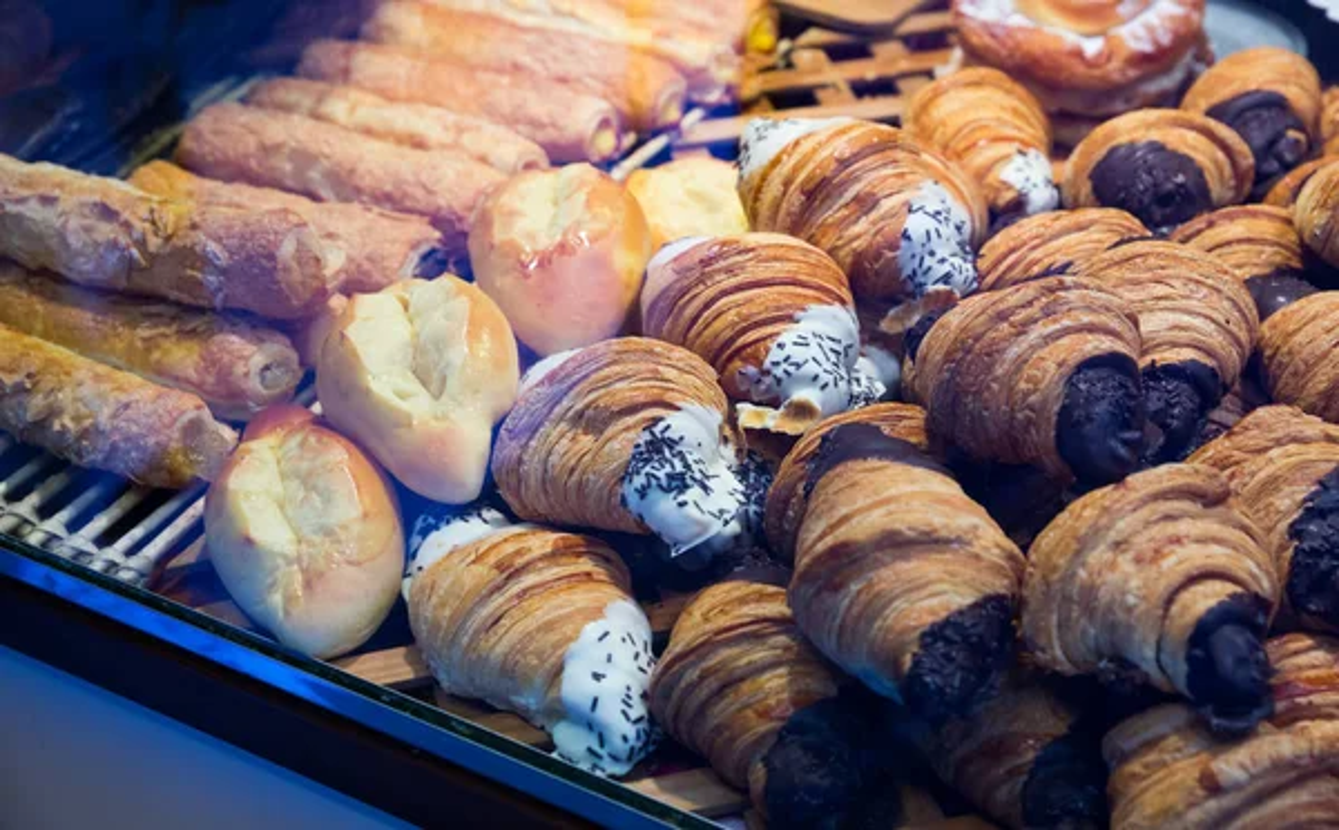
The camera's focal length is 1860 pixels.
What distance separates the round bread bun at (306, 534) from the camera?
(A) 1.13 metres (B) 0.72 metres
B
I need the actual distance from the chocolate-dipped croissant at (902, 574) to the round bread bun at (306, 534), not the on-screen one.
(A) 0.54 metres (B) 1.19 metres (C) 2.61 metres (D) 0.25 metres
D
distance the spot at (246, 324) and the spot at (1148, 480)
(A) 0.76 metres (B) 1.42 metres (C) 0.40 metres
C
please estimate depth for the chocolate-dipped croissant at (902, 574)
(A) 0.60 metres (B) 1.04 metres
A
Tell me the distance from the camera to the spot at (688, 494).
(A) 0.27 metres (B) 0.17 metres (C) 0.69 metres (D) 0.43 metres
C
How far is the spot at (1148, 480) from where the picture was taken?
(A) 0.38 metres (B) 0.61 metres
B
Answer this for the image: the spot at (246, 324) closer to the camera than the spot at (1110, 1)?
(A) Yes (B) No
A
